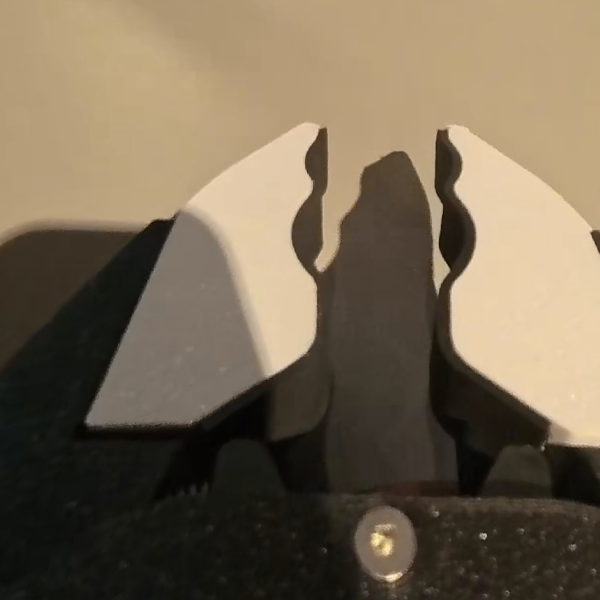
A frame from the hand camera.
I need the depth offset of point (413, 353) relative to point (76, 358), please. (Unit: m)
0.078 m
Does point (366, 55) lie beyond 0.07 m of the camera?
yes
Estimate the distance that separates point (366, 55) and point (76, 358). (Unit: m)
0.131 m
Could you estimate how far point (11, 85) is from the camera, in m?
0.151 m
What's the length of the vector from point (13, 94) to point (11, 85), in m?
0.003 m
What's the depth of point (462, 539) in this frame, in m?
0.054 m
